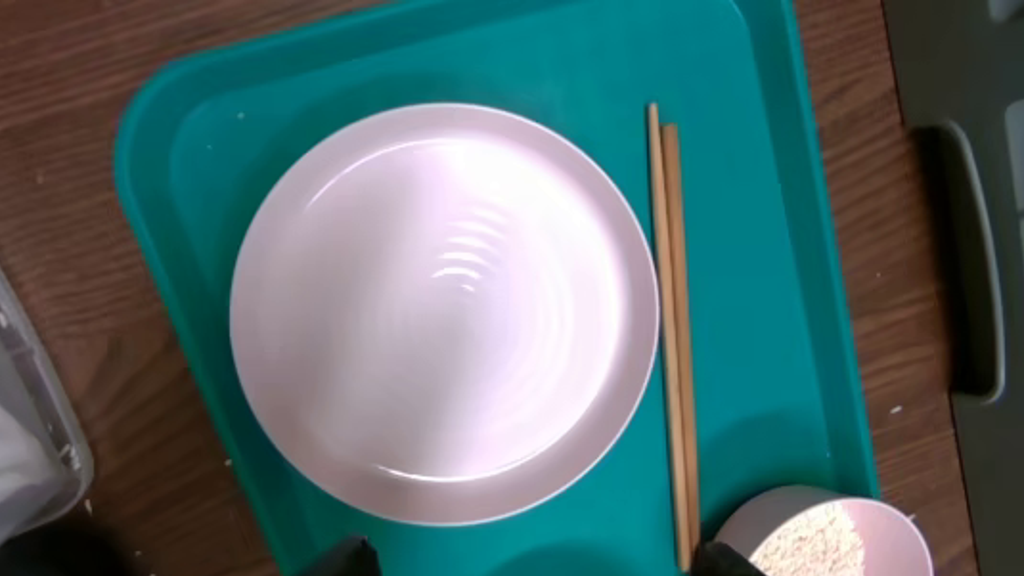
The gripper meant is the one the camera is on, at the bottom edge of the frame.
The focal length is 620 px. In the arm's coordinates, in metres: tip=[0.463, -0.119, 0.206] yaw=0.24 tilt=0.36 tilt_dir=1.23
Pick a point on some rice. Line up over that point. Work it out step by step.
Rice: at (810, 555)
Spot straight below the gripper: (447, 351)
Gap right in the picture: about 0.195 m
Gap up in the picture: about -0.119 m
Picture right, in the arm's axes = (cos(yaw), sin(yaw)) = (cos(0.24), sin(0.24)) = (0.971, 0.238)
Picture up, in the arm's axes = (-sin(yaw), cos(yaw)) = (-0.238, 0.971)
Move = gap right * picture right + gap up * picture up = 0.195 * (0.971, 0.238) + (-0.119) * (-0.238, 0.971) = (0.218, -0.069) m
Target = tip + move = (0.463, -0.119) + (0.218, -0.069) = (0.681, -0.188) m
Length of the move = sqrt(0.218^2 + (-0.069)^2) = 0.229 m
Already lined up (within 0.02 m)? 0.229 >= 0.02, so no
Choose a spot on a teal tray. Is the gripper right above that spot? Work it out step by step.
Teal tray: at (563, 60)
Spot straight below the gripper: (447, 351)
Gap right in the picture: about 0.053 m
Gap up in the picture: about 0.133 m
Picture right, in the arm's axes = (cos(yaw), sin(yaw)) = (cos(0.24), sin(0.24)) = (0.971, 0.238)
Picture up, in the arm's axes = (-sin(yaw), cos(yaw)) = (-0.238, 0.971)
Move = gap right * picture right + gap up * picture up = 0.053 * (0.971, 0.238) + 0.133 * (-0.238, 0.971) = (0.020, 0.142) m
Target = tip + move = (0.463, -0.119) + (0.020, 0.142) = (0.483, 0.023) m
Length of the move = sqrt(0.020^2 + 0.142^2) = 0.143 m
Lined up (within 0.02 m)? 0.143 >= 0.02, so no
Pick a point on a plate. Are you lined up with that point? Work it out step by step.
Plate: at (445, 299)
Spot straight below the gripper: (447, 351)
Gap right in the picture: about -0.001 m
Gap up in the picture: about 0.024 m
Picture right, in the arm's axes = (cos(yaw), sin(yaw)) = (cos(0.24), sin(0.24)) = (0.971, 0.238)
Picture up, in the arm's axes = (-sin(yaw), cos(yaw)) = (-0.238, 0.971)
Move = gap right * picture right + gap up * picture up = -0.001 * (0.971, 0.238) + 0.024 * (-0.238, 0.971) = (-0.007, 0.023) m
Target = tip + move = (0.463, -0.119) + (-0.007, 0.023) = (0.456, -0.096) m
Length of the move = sqrt((-0.007)^2 + 0.023^2) = 0.024 m
Lined up (within 0.02 m)? 0.024 >= 0.02, so no
